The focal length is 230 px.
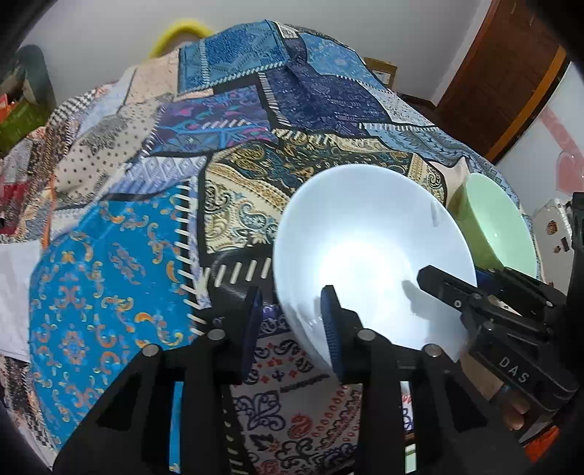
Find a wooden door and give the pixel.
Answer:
(511, 73)

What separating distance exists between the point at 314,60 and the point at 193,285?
486mm

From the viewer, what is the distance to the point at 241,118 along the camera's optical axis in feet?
0.747

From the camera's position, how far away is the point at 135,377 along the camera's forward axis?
4.8cm

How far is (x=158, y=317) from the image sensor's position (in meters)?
0.124

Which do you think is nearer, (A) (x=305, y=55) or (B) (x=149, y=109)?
(B) (x=149, y=109)

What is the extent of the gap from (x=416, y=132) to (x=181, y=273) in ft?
1.297

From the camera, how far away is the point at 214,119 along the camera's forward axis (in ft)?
0.731

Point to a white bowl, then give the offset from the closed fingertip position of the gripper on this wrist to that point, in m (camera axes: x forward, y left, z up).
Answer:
(372, 251), offset (0.026, -0.058, 0.024)

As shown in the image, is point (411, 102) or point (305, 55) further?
point (411, 102)

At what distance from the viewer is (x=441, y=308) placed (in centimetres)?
12.6

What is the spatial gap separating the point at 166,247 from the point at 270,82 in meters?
0.370

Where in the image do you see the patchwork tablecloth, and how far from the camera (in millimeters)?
[120,277], 131 millimeters

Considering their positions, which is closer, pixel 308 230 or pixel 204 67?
pixel 308 230

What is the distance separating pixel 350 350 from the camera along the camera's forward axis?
70 millimetres

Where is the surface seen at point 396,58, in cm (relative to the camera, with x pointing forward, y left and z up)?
(114.9, -77.4, 133.4)

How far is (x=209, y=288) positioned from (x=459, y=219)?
0.227 m

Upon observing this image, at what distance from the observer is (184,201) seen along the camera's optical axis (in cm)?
15.3

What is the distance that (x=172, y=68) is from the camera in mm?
366

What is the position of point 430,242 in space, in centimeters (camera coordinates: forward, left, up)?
(14.9, -10.5, -0.5)
